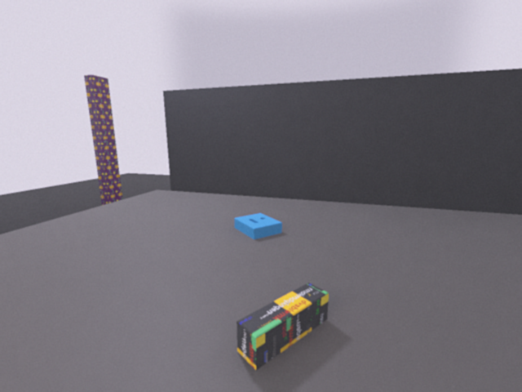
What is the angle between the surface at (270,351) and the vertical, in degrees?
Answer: 0 deg.
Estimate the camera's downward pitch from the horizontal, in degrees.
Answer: 13 deg.
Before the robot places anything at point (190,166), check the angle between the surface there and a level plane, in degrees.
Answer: 90 deg.
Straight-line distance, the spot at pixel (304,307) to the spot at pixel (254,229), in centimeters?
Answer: 19.5 centimetres.
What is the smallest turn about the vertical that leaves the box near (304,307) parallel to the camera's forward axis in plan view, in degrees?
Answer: 50 deg.
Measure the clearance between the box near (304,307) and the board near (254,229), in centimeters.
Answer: 16.4 centimetres.
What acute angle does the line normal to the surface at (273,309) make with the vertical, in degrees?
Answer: 0 deg.
